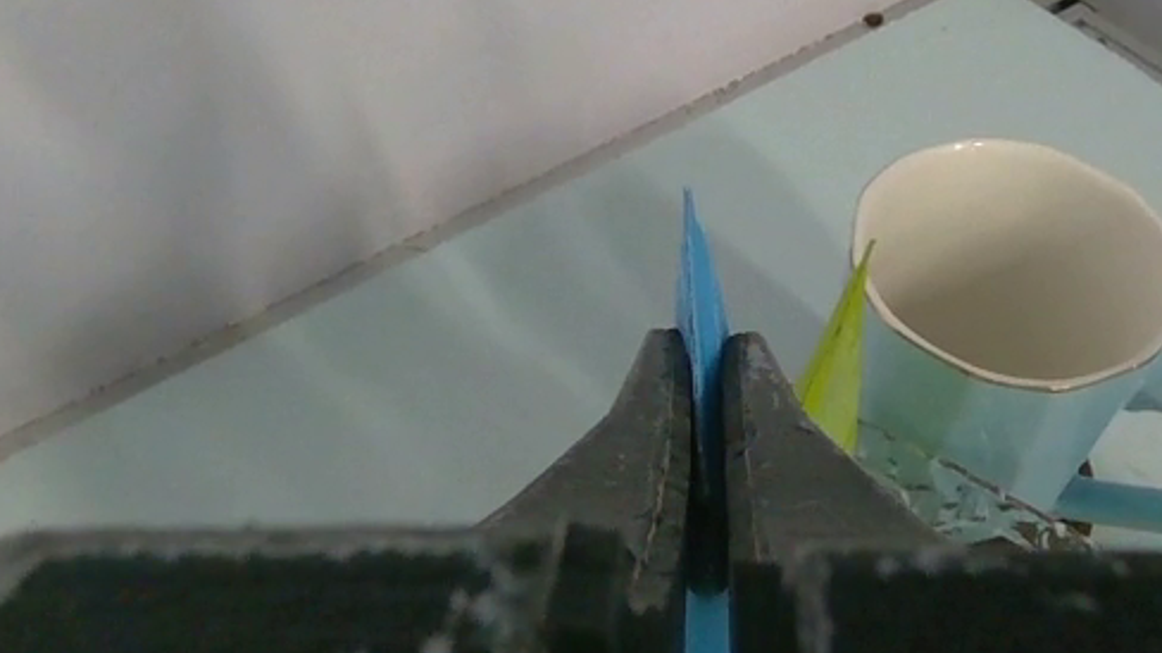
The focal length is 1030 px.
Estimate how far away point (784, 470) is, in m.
0.09
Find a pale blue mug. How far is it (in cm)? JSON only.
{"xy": [1022, 277], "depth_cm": 29.0}
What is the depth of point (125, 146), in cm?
34.3
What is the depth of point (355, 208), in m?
0.42
